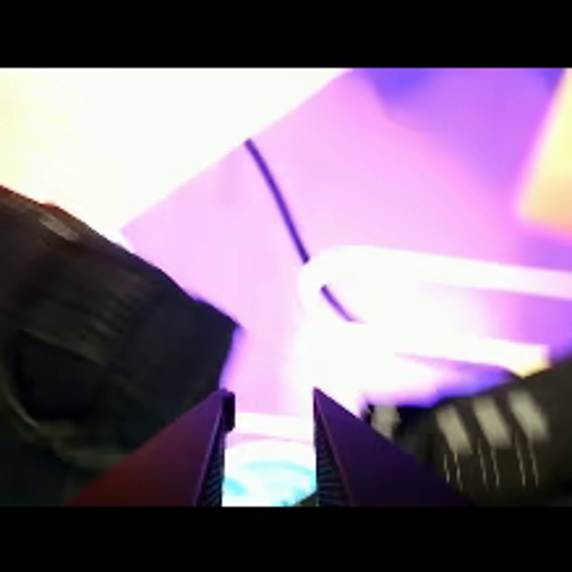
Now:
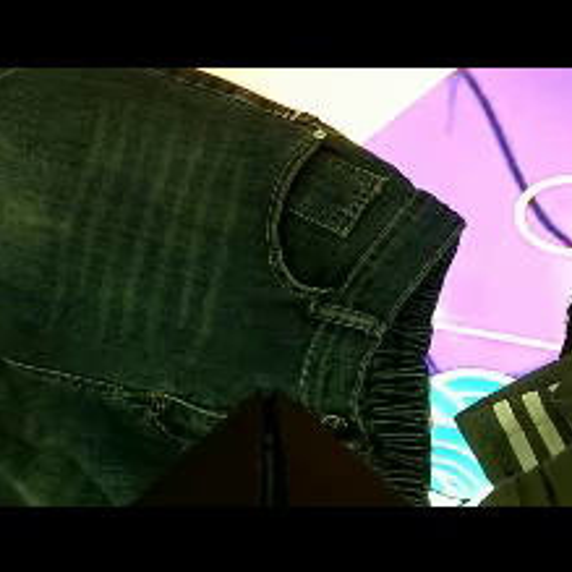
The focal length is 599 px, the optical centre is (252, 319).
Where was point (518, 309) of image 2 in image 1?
[311, 387]
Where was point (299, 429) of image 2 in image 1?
on the gripper
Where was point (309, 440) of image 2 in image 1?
on the gripper
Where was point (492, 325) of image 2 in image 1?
[285, 405]
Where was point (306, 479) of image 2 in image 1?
on the gripper
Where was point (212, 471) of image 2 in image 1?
on the gripper
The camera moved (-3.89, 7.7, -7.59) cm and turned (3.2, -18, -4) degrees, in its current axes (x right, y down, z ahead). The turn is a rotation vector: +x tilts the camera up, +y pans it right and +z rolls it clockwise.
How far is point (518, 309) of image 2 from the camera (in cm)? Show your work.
In image 1: (311, 387)
Lens distortion: small
With the camera's turn undone = (311, 387) rotated by (-3.2, 18, 4) degrees = (508, 440)
Disparity in y = 440 - 309 = 131 px
Pixels from centre = 440 - 319 = 121 px
Depth = (focal length * move down - pixels from centre * move ahead) / disparity = (599 * 7.7 - 121 * (-7.59)) / 131 = (4612.3 - (-918.39)) / 131 = 5530.69 / 131 = 42.2 cm
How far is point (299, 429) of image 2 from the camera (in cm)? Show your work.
In image 1: it moves with the camera, so can't triangulate
Depth ~ 13.4 cm
